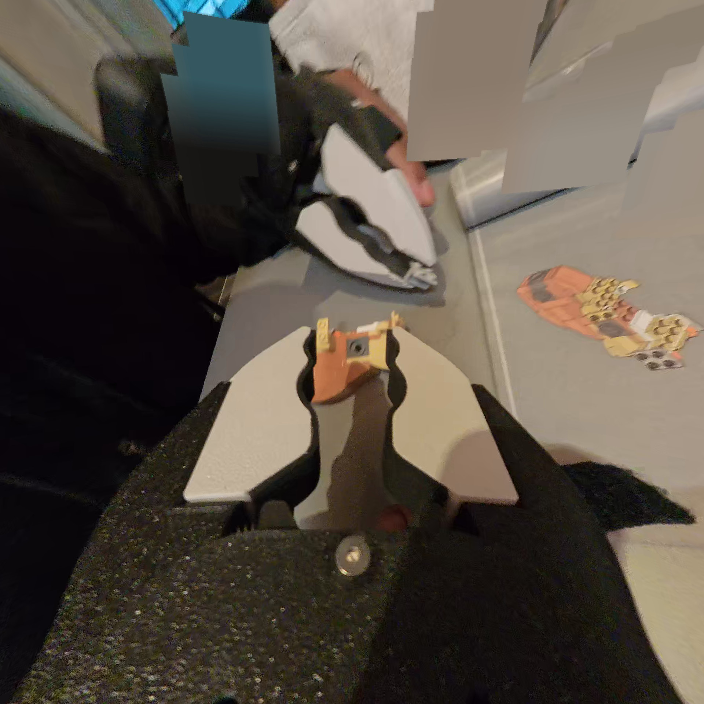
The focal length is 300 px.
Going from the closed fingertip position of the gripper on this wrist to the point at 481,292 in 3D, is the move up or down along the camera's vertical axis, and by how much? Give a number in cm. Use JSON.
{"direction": "up", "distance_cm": 2.7}

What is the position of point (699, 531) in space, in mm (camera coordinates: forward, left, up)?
(96, -113, -58)

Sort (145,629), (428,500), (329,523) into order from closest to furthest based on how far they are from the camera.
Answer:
1. (145,629)
2. (428,500)
3. (329,523)

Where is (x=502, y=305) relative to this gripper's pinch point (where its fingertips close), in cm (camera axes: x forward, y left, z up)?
(2.7, -8.7, 1.7)

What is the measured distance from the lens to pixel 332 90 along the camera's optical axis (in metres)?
0.153

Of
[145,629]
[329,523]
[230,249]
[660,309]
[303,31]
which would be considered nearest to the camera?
[145,629]

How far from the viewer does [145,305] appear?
0.296 m

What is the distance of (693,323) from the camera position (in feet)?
0.399

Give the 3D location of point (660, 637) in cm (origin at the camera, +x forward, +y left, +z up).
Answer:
(9.1, -9.6, -8.8)

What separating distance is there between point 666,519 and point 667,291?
0.100m

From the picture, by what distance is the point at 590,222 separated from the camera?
166 mm

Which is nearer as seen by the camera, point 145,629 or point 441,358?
point 145,629

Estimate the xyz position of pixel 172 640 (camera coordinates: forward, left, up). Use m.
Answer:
(0.041, 0.025, -0.040)

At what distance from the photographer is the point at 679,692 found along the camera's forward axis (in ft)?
0.281

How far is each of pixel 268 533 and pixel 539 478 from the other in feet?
0.193

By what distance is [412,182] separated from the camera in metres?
0.172

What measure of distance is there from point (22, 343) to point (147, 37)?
402.8cm

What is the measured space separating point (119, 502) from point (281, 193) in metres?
0.192

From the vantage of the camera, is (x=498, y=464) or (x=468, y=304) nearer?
(x=498, y=464)

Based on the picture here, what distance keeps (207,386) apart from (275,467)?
27.5 centimetres

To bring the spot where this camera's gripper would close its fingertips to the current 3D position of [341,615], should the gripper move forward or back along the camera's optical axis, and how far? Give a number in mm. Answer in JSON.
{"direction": "back", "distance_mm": 101}

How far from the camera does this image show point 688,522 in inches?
3.85

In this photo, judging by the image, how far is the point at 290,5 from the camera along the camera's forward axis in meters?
0.275

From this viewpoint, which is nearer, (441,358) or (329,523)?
(441,358)

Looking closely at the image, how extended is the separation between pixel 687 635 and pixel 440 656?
11.1cm

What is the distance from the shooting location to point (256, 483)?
0.064 m

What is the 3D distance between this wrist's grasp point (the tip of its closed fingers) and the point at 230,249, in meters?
0.302
